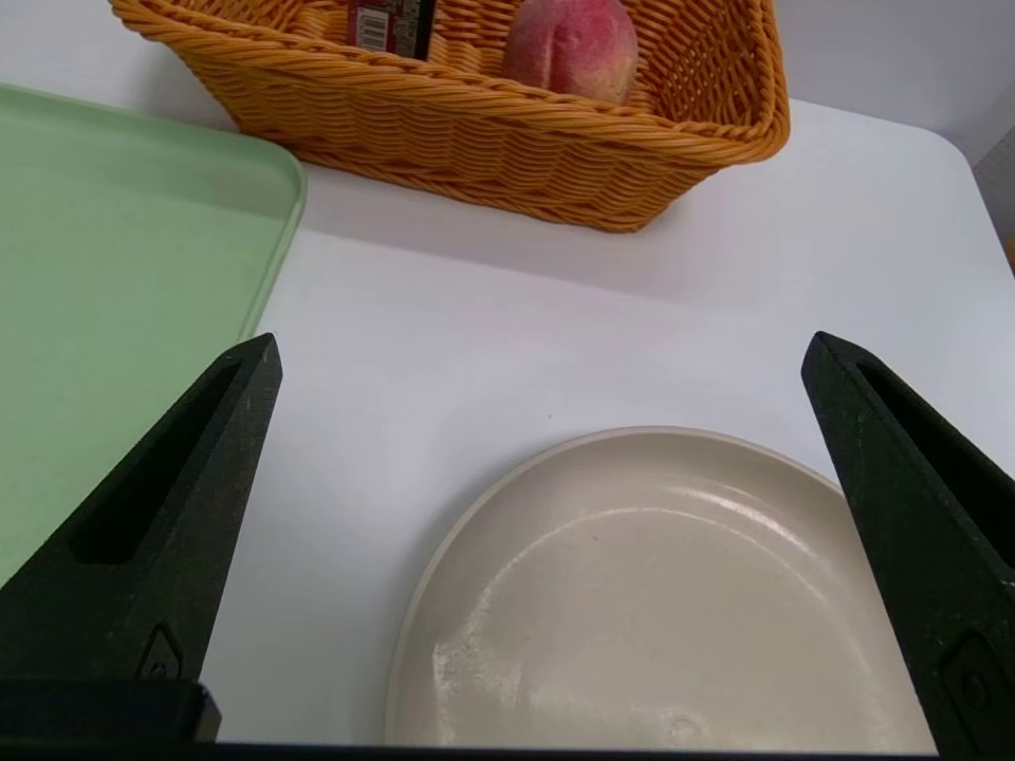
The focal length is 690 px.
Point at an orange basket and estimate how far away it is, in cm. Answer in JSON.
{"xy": [429, 125], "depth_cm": 31.3}
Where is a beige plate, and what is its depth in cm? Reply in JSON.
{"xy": [646, 614], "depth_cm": 25.4}
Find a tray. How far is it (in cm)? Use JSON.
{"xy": [39, 267], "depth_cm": 30.3}
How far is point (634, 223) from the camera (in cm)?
36.6
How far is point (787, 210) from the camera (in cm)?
41.2
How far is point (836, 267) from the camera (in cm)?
39.2
